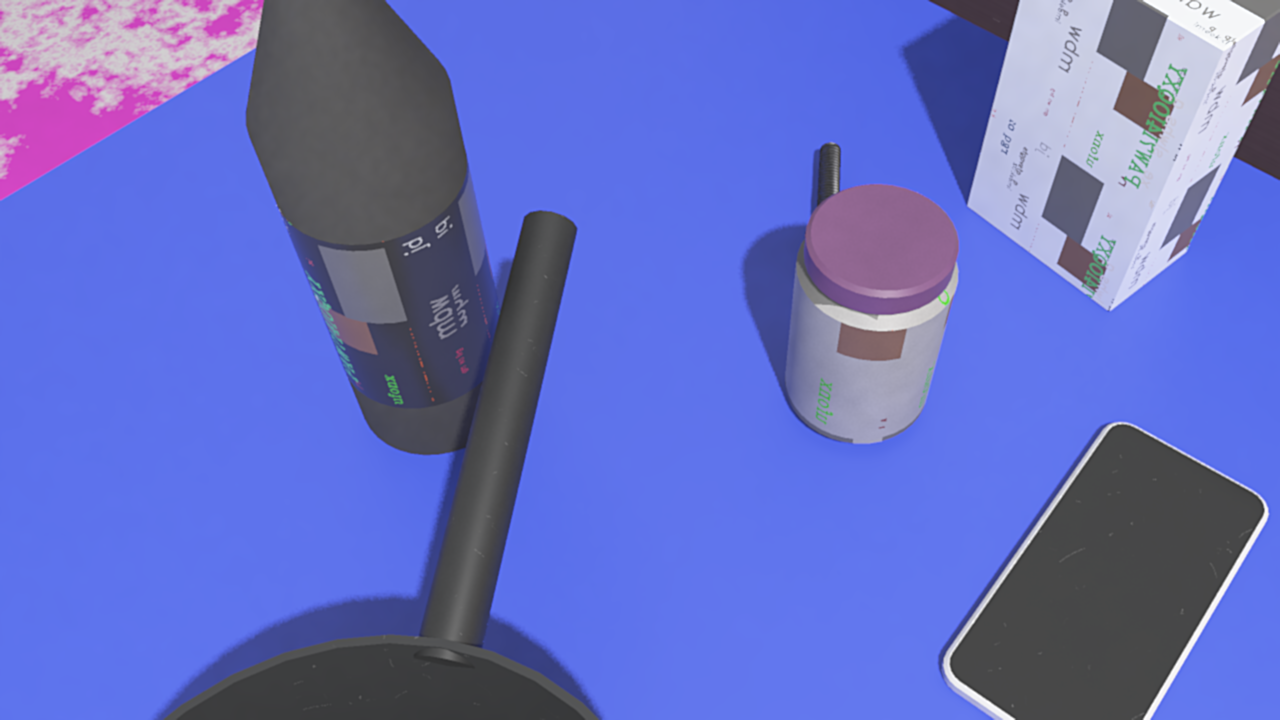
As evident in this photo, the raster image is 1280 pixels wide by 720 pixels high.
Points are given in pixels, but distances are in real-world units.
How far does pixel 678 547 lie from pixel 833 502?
0.242ft

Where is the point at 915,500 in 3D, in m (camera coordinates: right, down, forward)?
(0.125, 0.064, 0.549)

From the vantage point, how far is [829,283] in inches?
19.18

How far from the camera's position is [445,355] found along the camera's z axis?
1.698 ft

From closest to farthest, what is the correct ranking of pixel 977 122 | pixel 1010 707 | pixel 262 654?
pixel 1010 707, pixel 262 654, pixel 977 122

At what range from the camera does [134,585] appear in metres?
0.540

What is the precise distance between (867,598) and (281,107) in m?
0.310

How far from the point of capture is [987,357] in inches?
23.37

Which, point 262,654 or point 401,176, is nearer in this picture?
point 401,176

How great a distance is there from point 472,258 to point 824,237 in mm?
144

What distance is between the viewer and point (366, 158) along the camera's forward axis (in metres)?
0.422

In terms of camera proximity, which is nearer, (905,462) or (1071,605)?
(1071,605)

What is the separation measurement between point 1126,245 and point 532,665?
1.102 ft

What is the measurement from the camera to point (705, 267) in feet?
2.083

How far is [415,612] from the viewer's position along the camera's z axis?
0.526 m

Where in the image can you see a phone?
(1107, 586)

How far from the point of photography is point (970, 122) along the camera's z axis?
2.264 feet

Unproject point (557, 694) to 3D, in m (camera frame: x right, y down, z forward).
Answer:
(-0.026, 0.106, 0.383)
